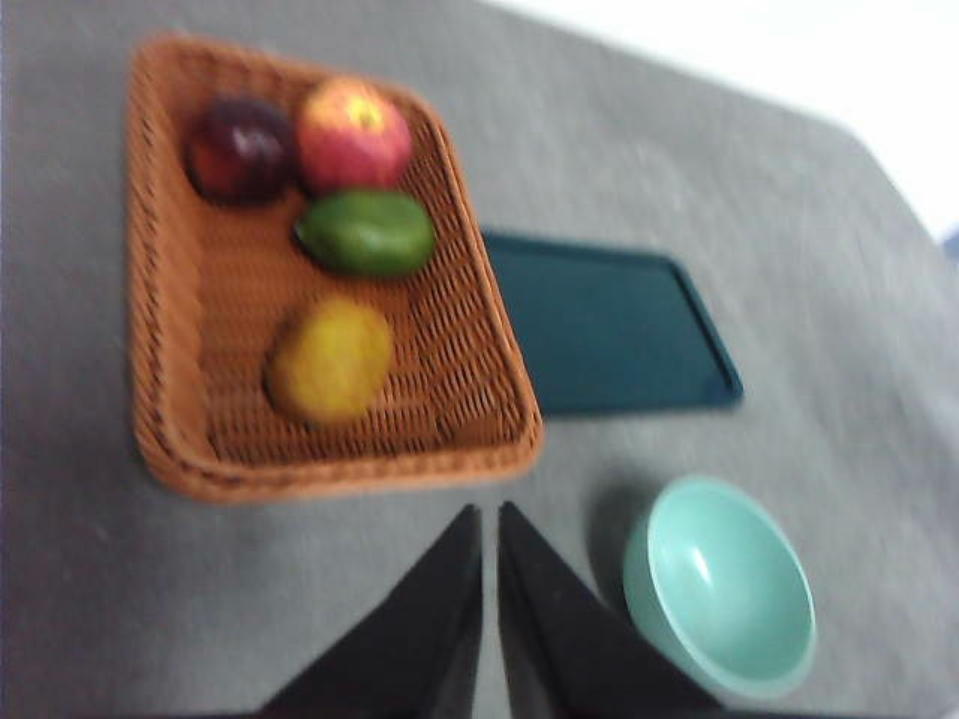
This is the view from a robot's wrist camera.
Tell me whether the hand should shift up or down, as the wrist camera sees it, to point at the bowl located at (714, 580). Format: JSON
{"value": "down"}
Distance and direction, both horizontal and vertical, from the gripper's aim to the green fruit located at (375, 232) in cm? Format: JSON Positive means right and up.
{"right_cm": -6.8, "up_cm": 0.2}
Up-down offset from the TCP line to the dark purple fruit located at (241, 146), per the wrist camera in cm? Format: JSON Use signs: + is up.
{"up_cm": 5.0}
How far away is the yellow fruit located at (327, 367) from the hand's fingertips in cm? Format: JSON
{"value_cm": 23.0}
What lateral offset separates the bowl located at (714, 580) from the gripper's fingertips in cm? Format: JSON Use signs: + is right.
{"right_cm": 14.2}
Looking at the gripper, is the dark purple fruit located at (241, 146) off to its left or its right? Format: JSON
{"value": "left"}
